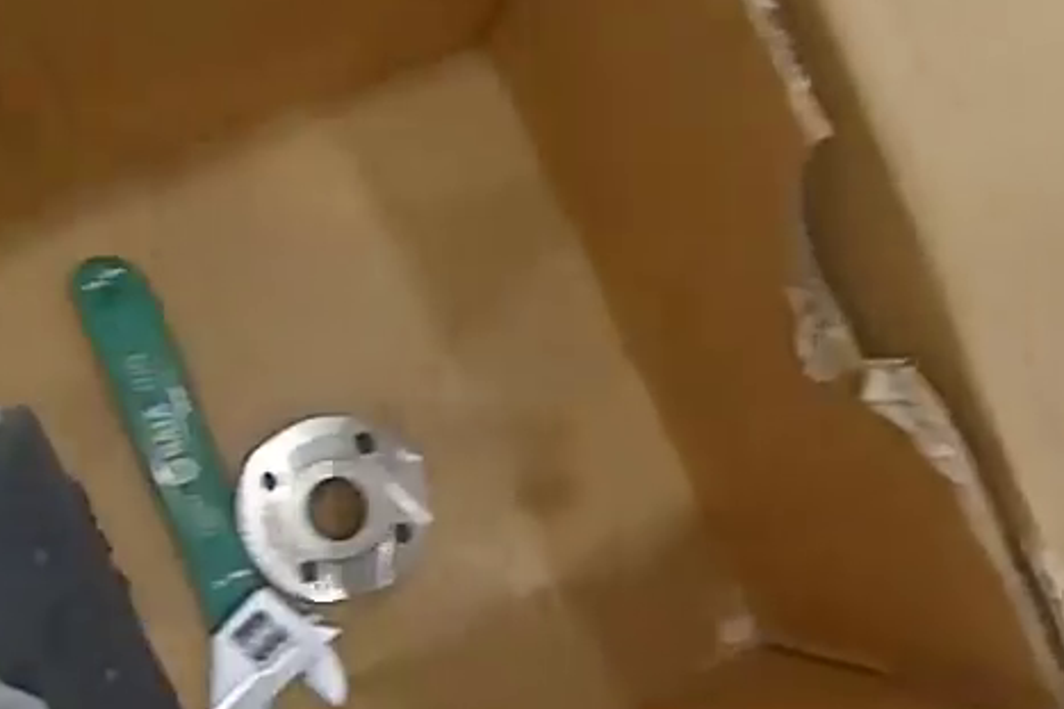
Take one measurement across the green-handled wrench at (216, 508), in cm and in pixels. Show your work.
Real size ≈ 12.8 cm
Opposite edges: (137, 269), (278, 693)
Size in pixels = √((278 - 137)² + (693 - 269)²) = 447 px
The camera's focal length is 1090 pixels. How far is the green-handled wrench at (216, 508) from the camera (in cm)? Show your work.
Depth = focal length · real size / size in pixels = 1090 · 12.8 / 447 = 31.2 cm
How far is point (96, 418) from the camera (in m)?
0.313
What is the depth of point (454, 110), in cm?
34.9
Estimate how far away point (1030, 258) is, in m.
0.229
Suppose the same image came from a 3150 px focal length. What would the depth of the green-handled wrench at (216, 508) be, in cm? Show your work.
Depth = focal length · real size / size in pixels = 3150 · 12.8 / 447 = 90.2 cm
